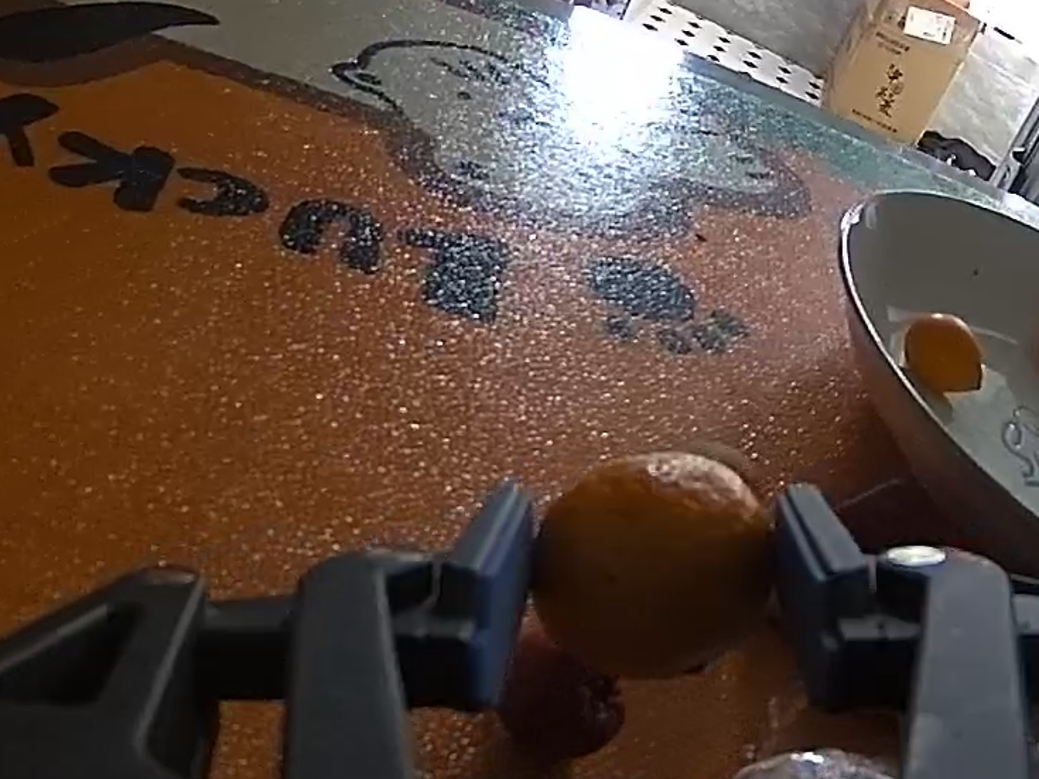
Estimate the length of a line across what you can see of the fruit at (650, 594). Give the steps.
True span ≈ 3.0 cm
Endpoints: (650, 454), (650, 676)
Span in the image = 676 − 454 = 222 px
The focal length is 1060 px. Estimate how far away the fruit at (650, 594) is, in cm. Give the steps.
Depth = focal length × true span ÷ span in the image = 1060 × 3.0 ÷ 222 = 14.3 cm
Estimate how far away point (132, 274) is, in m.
0.24
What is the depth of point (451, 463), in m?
0.23
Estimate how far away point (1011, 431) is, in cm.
33.6
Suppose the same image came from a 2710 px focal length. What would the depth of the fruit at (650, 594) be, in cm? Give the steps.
Depth = focal length × true span ÷ span in the image = 2710 × 3.0 ÷ 222 = 36.6 cm
